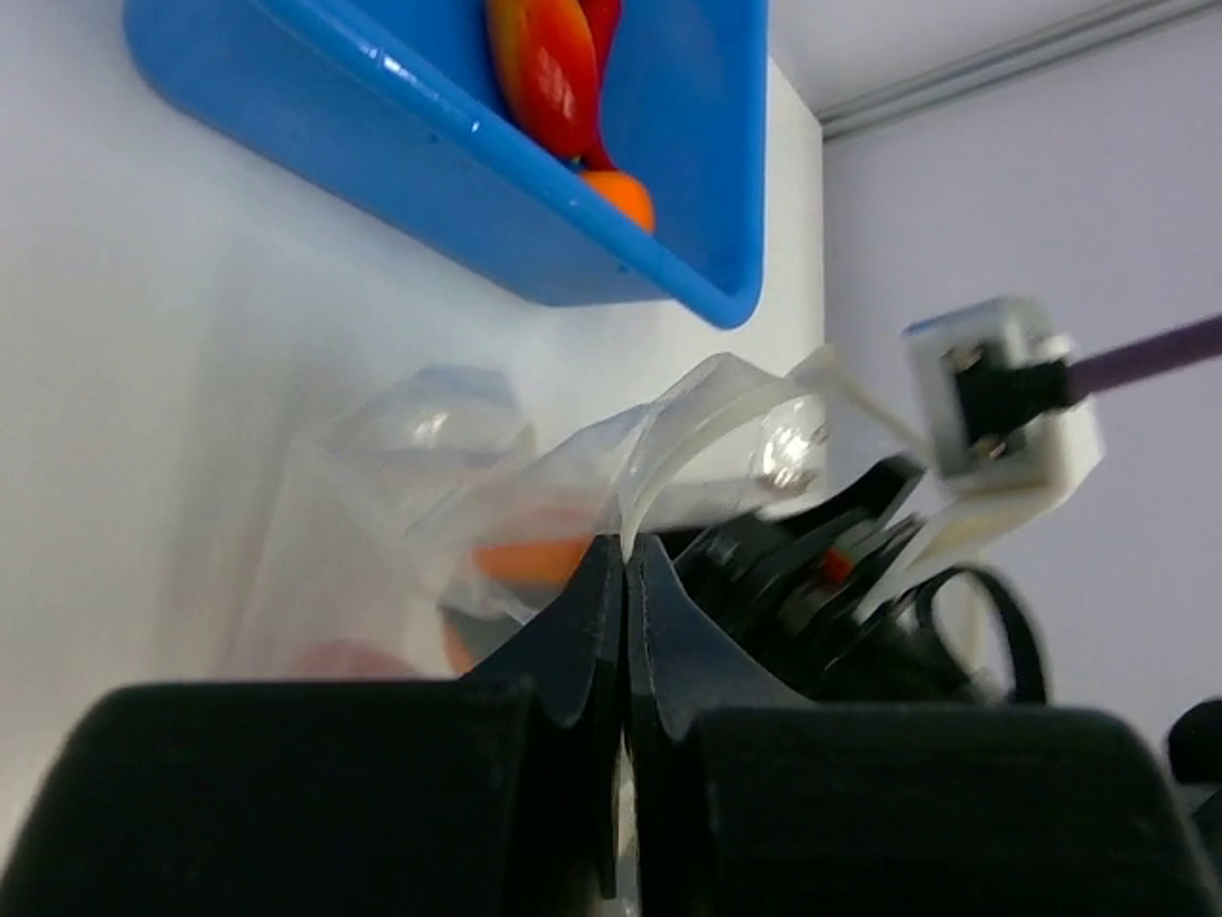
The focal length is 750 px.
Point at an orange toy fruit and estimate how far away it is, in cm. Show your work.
Pixel: (621, 186)
Endpoints: (598, 170), (654, 216)
Size in the image = √((654 - 598)² + (216 - 170)²) = 72 px
Actual size ≈ 4.0 cm
Distance = focal length · actual size / size in the image = 750 · 4.0 / 72 = 41.7 cm
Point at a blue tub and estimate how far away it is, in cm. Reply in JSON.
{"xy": [690, 94], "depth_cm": 44.4}
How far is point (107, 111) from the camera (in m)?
0.27
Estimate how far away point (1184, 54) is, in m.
0.69
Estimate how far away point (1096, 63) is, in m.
0.74
